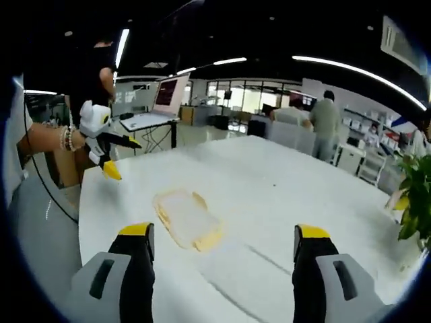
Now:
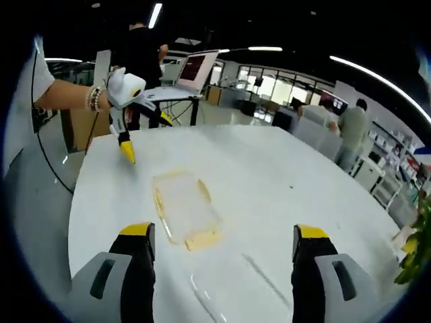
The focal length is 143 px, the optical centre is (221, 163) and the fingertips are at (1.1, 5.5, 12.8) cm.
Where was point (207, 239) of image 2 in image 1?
[212, 239]
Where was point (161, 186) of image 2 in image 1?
[162, 202]
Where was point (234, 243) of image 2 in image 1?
[236, 238]
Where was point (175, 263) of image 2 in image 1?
[189, 264]
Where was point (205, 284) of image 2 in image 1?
[220, 277]
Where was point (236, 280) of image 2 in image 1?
[246, 267]
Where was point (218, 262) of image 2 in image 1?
[226, 255]
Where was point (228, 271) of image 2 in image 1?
[237, 261]
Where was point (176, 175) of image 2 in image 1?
[172, 192]
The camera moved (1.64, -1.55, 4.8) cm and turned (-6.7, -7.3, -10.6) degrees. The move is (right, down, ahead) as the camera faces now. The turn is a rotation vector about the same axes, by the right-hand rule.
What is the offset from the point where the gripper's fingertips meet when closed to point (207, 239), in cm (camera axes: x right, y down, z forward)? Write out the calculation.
In image 1: (212, 239)
Lens distortion: small
Without the rotation = (212, 239) rotated by (6.7, 7.3, 10.6) degrees = (219, 217)
Parallax in y = 217 − 239 = -22 px
Pixels from centre = 217 − 163 = 54 px
Depth = (focal length × move down − pixels from centre × move ahead) ÷ parallax = (143 × (-1.55) − 54 × 4.8) ÷ (-22) = (-221.65 − 259.2) ÷ (-22) = -480.85 ÷ (-22) = 21.9 cm
Right of the camera ≈ -2.4 cm
Down from the camera ≈ 12.9 cm
From the fingertips = (right, down, depth) − fingertips = (-2.4, 12.9, 21.9) − (1.1, 5.5, 12.8) = (-3.5, 7.4, 9.1) cm
Would the fingertips close on that exact spot? no
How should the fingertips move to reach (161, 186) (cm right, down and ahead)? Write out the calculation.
In image 1: (162, 202)
Lens distortion: too large to triangulate
Depth by eye ≈ 30.5 cm
Right of the camera ≈ -13.8 cm
Down from the camera ≈ 5.2 cm
From the fingertips = (right, down, depth) − fingertips = (-13.8, 5.2, 30.5) − (1.1, 5.5, 12.8) = (-14.9, -0.3, 17.7) cm
Would the fingertips close on that exact spot? no
